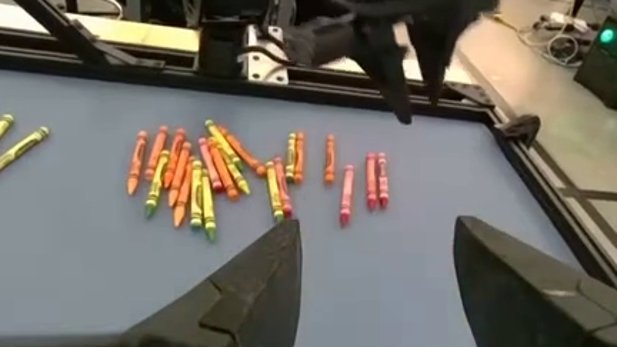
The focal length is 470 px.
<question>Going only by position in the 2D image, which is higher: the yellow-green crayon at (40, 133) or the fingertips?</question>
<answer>The yellow-green crayon at (40, 133)</answer>
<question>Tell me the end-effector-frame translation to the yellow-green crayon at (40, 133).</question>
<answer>288 mm to the left / 70 mm down / 326 mm forward</answer>
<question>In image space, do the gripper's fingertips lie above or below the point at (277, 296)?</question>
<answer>Above</answer>
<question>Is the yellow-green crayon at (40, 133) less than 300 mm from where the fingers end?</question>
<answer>No</answer>
